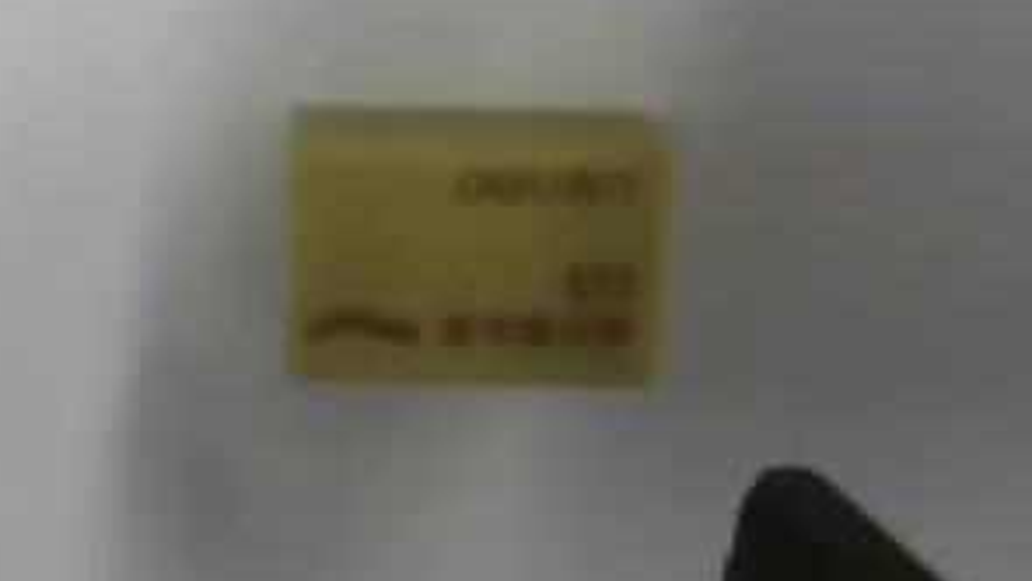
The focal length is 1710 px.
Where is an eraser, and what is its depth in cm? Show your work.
Pixel: (477, 246)
Edge pixels: (292, 246), (666, 246)
Apparent span = 666 - 292 = 374 px
Physical span: about 3.0 cm
Distance = focal length * physical span / apparent span = 1710 * 3.0 / 374 = 13.7 cm
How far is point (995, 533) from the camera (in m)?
0.16
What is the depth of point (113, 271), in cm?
14.7
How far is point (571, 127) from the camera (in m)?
0.14
